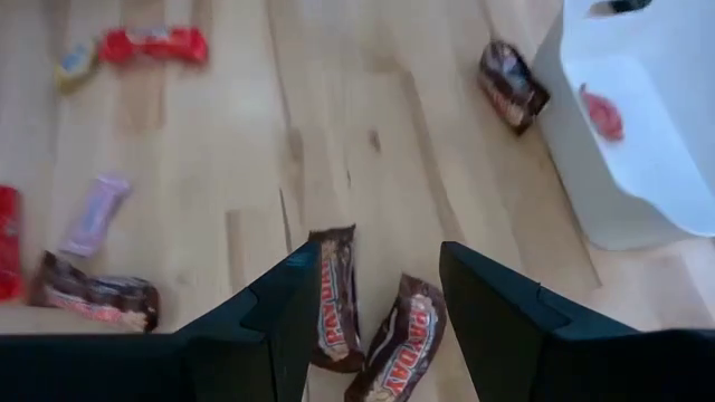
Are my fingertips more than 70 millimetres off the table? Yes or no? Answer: Yes
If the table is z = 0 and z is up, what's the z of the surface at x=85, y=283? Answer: 22 millimetres
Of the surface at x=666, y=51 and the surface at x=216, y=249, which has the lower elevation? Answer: The surface at x=216, y=249
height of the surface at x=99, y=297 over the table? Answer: 24 millimetres
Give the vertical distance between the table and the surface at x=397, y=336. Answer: 22 millimetres
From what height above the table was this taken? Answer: 270 millimetres
